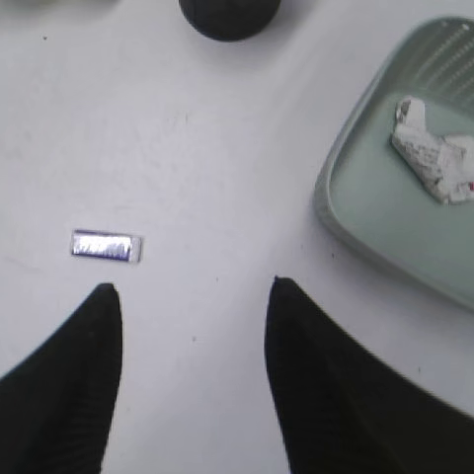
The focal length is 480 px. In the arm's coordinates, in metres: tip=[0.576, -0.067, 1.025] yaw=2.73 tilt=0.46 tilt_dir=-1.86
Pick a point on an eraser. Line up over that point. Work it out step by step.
Eraser: at (108, 246)
Spot straight below the gripper: (208, 263)
Gap right in the picture ≈ -0.075 m
Gap up in the picture ≈ 0.013 m
Picture right, in the arm's axes = (cos(yaw), sin(yaw)) = (cos(2.73), sin(2.73)) = (-0.916, 0.400)
Picture up, in the arm's axes = (-sin(yaw), cos(yaw)) = (-0.400, -0.916)
Move = gap right × picture right + gap up × picture up = -0.075 × (-0.916, 0.400) + 0.013 × (-0.400, -0.916) = (0.064, -0.042) m
New position = tip + move = (0.576, -0.067) + (0.064, -0.042) = (0.640, -0.109) m
Length of the move = √(0.064² + (-0.042)²) = 0.077 m
Lined up already (within 0.02 m)? 0.077 ≥ 0.02, so no
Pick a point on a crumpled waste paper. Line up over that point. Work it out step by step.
Crumpled waste paper: at (440, 154)
Spot straight below the gripper: (208, 263)
Gap right in the picture ≈ 0.160 m
Gap up in the picture ≈ 0.076 m
Picture right, in the arm's axes = (cos(yaw), sin(yaw)) = (cos(2.73), sin(2.73)) = (-0.916, 0.400)
Picture up, in the arm's axes = (-sin(yaw), cos(yaw)) = (-0.400, -0.916)
Move = gap right × picture right + gap up × picture up = 0.160 × (-0.916, 0.400) + 0.076 × (-0.400, -0.916) = (-0.177, -0.006) m
New position = tip + move = (0.576, -0.067) + (-0.177, -0.006) = (0.399, -0.073) m
Length of the move = √((-0.177)² + (-0.006)²) = 0.177 m
Lined up already (within 0.02 m)? 0.177 ≥ 0.02, so no
